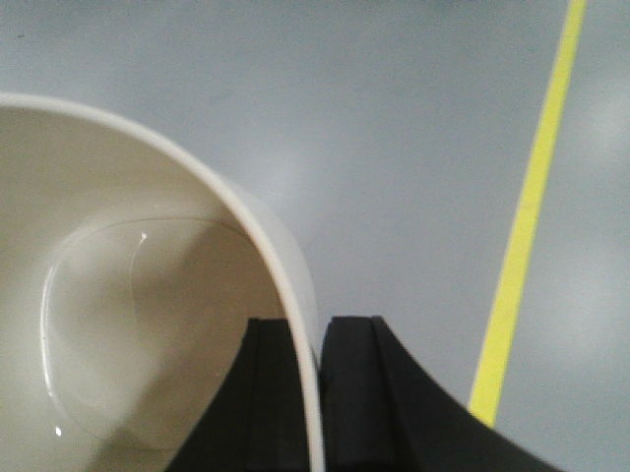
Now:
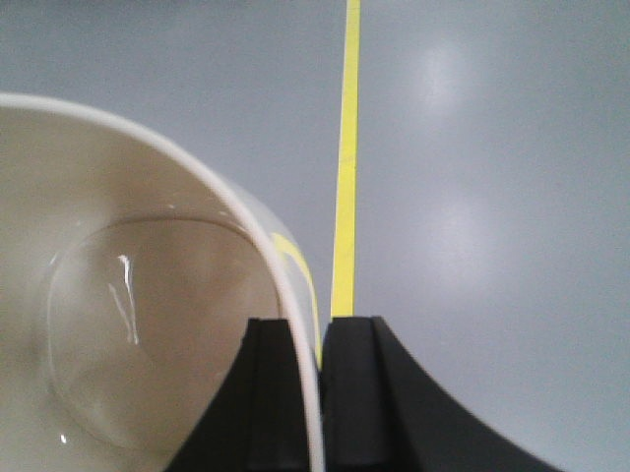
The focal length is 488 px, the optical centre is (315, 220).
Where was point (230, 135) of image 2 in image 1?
[407, 145]
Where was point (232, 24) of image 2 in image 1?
[431, 28]
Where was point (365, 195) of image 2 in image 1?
[543, 250]
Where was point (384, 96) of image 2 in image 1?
[585, 144]
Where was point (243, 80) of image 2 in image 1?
[431, 90]
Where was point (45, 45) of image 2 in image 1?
[247, 12]
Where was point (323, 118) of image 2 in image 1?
[510, 152]
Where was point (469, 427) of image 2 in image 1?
on the gripper
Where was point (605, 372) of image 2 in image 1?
out of view
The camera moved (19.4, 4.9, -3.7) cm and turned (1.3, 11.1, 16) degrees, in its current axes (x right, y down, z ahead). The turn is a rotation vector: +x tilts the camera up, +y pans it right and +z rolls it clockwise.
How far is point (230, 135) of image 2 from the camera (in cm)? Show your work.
In image 1: (407, 145)
Lens distortion: small
Corrected for the turn = (407, 145) rotated by (-1.3, -11.1, -16) degrees = (290, 148)
Shift in x = 290 - 230 = 60 px
Pixels from centre = 290 - 315 = -25 px
Depth = (focal length × move right - pixels from centre × move ahead) / shift = (488 × 19.4 - (-25) × (-3.7)) / 60 = (9467.2 - 92.5) / 60 = 9374.7 / 60 = 156.2 cm
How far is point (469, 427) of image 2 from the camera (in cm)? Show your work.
In image 1: it moves with the camera, so can't triangulate
Depth ≈ 7.5 cm
